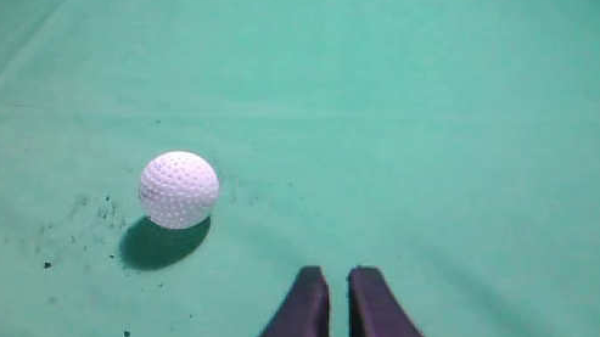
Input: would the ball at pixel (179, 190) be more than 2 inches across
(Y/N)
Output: N.
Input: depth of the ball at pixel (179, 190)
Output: Around 12 inches.
